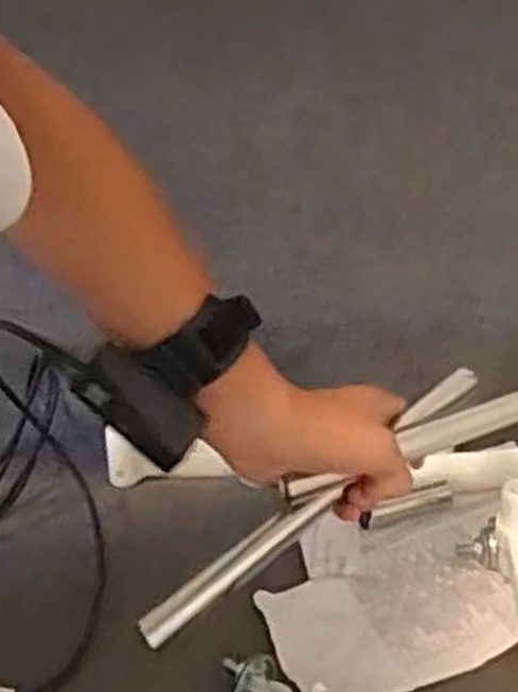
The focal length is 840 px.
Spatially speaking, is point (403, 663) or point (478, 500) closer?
point (403, 663)

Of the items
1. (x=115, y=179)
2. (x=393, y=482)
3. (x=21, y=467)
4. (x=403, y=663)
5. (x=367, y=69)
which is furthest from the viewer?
(x=21, y=467)

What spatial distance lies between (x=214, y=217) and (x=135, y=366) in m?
0.252

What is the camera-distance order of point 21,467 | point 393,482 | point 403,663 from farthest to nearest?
point 21,467 > point 403,663 > point 393,482

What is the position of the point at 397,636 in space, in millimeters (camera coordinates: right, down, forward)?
(94, 188, 600)

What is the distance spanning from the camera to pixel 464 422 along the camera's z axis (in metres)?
0.544

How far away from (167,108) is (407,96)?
193 millimetres

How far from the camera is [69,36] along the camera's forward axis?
2.097 feet

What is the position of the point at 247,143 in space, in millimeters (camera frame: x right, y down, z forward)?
(-10, -163, 664)

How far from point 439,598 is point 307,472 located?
0.590 feet

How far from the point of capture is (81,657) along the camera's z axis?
23.79 inches

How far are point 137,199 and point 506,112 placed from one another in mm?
347

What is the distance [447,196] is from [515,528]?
0.254 metres

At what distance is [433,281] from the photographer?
68.8cm

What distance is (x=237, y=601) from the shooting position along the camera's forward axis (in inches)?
24.38

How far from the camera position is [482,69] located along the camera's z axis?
2.089 ft

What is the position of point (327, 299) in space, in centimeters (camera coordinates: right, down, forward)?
(5.8, -4.0, 70.6)

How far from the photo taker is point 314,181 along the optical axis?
2.194 ft

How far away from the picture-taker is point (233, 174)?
2.200 ft

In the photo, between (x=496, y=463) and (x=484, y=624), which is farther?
(x=496, y=463)

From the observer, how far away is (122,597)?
0.633 metres

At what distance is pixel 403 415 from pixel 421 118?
0.252m

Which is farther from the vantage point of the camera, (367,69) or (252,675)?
(367,69)
